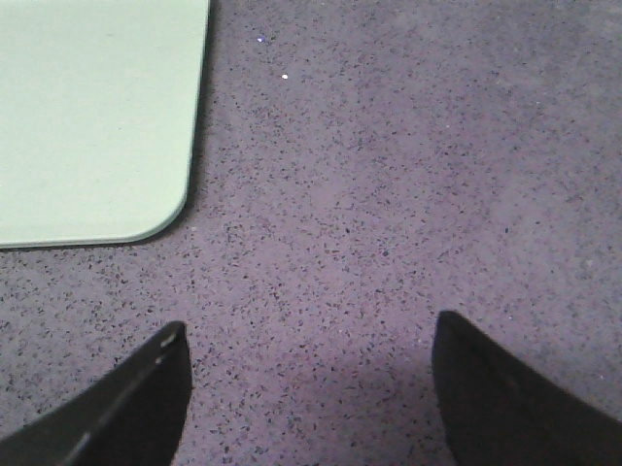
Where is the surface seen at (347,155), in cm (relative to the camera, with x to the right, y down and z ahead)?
(2.7, -4.4, 32.1)

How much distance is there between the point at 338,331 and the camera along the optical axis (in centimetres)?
25.8

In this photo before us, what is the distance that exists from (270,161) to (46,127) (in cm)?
16.5

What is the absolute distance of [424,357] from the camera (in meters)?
0.248

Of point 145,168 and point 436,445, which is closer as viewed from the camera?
point 436,445

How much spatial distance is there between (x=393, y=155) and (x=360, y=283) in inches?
3.81

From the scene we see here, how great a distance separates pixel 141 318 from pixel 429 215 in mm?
178

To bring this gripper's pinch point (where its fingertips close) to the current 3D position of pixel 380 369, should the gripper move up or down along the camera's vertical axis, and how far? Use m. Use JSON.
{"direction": "down", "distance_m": 0.044}

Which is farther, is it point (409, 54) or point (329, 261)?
point (409, 54)

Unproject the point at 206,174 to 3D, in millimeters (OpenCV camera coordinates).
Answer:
(-67, -32, 318)

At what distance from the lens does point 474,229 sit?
11.29 inches

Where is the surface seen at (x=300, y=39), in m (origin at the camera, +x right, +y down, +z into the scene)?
(-0.006, -0.147, 0.387)

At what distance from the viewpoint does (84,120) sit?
346mm

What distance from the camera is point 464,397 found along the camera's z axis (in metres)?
0.096

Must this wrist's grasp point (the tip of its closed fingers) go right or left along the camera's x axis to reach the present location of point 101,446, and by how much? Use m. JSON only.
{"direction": "left", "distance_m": 0.032}

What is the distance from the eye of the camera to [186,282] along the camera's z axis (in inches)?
10.89

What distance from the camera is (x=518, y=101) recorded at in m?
0.340

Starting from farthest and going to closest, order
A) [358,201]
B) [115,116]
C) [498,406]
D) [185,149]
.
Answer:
[115,116], [185,149], [358,201], [498,406]

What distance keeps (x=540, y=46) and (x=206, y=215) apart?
283 mm

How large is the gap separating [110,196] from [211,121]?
87 millimetres

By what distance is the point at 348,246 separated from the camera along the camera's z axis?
0.285 m

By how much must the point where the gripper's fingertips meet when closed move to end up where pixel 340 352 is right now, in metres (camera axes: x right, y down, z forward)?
(0.014, 0.037, 0.135)

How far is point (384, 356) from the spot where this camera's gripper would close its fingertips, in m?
0.143

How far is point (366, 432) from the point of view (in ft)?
0.757

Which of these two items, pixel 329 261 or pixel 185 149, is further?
pixel 185 149

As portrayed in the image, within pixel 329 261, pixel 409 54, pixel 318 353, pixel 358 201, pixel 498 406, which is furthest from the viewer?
pixel 409 54

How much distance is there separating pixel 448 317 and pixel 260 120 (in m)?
0.258
